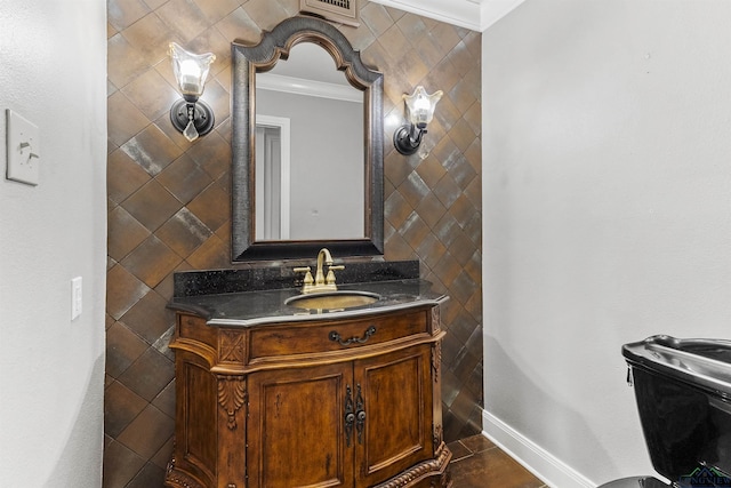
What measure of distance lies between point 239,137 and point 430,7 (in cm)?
141

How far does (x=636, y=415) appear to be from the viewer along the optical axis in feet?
5.08

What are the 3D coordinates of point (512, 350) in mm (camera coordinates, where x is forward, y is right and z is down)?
(2246, 860, 622)

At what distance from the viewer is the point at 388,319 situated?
156cm

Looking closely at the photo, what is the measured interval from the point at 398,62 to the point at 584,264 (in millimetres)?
1489

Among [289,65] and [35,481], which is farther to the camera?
[289,65]

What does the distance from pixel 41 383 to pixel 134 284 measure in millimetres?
850

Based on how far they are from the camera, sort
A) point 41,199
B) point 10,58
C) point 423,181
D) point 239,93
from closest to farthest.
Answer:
point 10,58 → point 41,199 → point 239,93 → point 423,181

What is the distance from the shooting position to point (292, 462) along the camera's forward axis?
4.57 feet

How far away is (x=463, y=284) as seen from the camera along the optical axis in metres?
2.41

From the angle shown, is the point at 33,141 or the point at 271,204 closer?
the point at 33,141

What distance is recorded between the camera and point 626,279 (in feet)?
5.32

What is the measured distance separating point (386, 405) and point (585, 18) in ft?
6.44

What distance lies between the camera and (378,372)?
60.8 inches

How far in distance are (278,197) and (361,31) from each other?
1.05 m

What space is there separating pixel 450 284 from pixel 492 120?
1052 millimetres

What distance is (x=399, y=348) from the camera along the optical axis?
1577 millimetres

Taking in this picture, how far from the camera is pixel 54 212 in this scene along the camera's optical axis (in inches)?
39.7

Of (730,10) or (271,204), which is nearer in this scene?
(730,10)

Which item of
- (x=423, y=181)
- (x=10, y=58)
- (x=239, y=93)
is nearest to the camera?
(x=10, y=58)

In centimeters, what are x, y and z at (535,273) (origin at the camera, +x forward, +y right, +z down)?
(209, 93, 16)

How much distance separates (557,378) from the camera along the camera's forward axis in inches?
76.4

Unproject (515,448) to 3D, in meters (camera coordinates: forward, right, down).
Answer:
(2.20, 0.86, 1.17)
